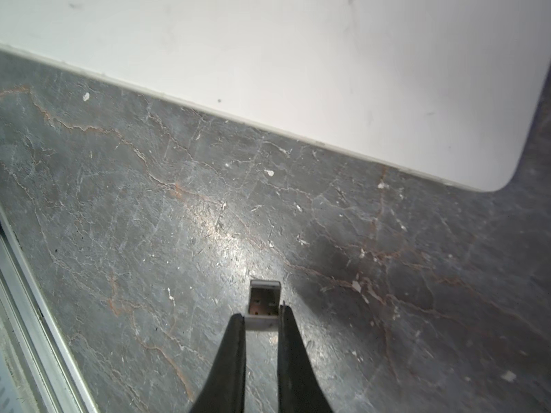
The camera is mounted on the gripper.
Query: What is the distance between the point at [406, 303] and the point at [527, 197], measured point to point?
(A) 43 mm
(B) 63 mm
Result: B
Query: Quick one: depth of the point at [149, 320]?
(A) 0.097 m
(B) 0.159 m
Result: B
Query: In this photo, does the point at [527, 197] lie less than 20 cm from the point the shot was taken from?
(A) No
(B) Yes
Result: B
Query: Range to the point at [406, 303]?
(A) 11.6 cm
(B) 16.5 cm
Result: A
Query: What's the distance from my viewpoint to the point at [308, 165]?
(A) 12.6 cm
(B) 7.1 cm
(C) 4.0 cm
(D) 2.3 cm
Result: A
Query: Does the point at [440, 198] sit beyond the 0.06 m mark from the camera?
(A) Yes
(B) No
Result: A
